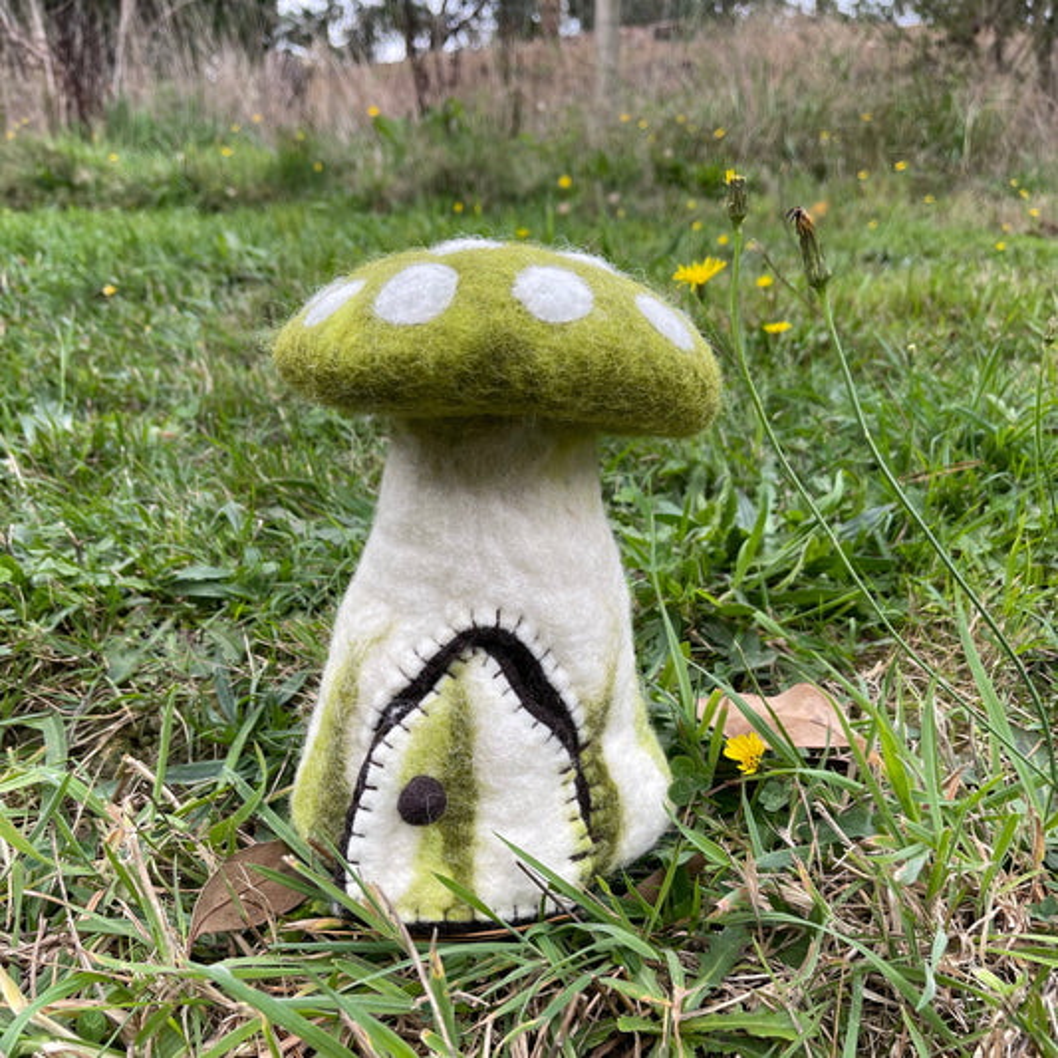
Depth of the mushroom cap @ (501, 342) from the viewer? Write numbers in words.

fifteen inches

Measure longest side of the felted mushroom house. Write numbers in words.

nine inches

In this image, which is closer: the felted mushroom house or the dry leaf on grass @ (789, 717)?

the felted mushroom house

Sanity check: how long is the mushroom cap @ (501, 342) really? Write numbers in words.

five inches

